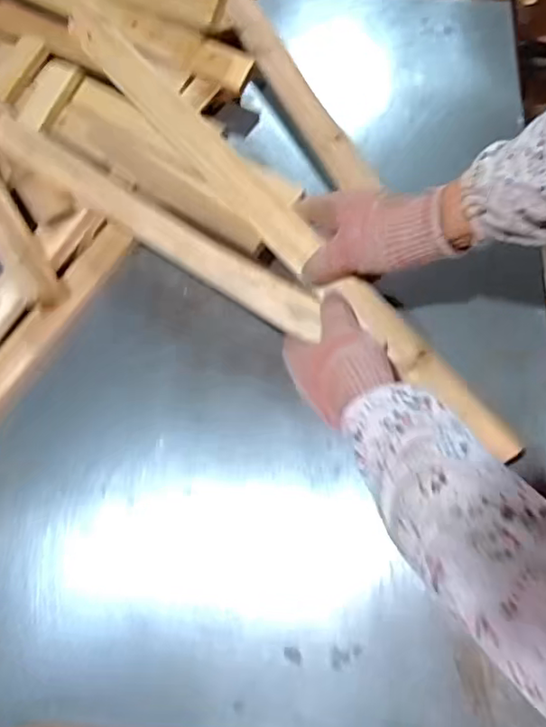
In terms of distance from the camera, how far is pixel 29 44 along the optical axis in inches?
28.16

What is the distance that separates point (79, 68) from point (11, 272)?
11.32 inches

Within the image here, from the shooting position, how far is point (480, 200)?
0.423 metres

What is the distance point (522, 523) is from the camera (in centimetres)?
32.9

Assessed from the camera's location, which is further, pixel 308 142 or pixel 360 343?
pixel 308 142

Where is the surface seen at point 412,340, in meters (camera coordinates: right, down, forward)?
(0.126, -0.021, 0.518)

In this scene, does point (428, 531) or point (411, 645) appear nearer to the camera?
point (428, 531)

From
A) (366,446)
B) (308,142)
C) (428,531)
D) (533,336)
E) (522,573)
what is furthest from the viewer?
(308,142)

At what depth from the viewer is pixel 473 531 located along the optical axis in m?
0.336

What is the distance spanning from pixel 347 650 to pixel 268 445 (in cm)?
20.0

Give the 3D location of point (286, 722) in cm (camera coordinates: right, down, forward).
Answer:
(1.1, 29.6, 47.3)

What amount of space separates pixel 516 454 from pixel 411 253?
0.638 ft

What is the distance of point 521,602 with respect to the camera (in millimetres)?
294

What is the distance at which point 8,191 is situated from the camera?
2.037ft

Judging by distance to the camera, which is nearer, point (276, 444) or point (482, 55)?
point (276, 444)

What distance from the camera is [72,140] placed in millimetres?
668

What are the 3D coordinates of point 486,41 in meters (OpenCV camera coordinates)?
(0.260, -0.393, 0.698)

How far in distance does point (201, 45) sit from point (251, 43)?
0.062 meters

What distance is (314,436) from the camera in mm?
579

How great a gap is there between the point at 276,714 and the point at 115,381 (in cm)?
34.3

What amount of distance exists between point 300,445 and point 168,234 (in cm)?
25.1

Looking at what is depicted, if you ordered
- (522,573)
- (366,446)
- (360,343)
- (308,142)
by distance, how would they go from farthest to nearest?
(308,142), (360,343), (366,446), (522,573)

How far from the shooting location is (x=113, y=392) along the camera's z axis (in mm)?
598
